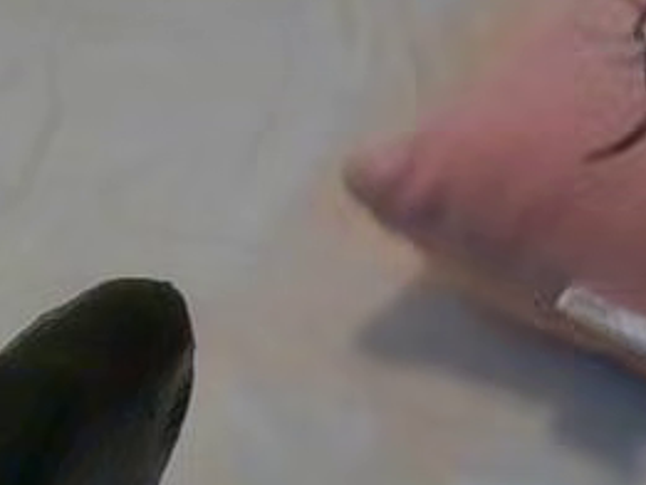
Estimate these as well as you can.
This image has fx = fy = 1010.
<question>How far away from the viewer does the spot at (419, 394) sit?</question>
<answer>approx. 32.8cm</answer>
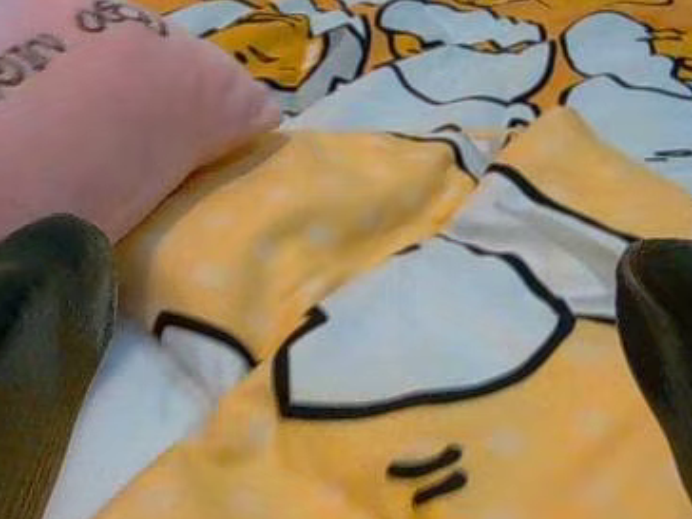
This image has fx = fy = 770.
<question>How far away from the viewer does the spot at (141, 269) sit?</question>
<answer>approx. 30.7cm</answer>
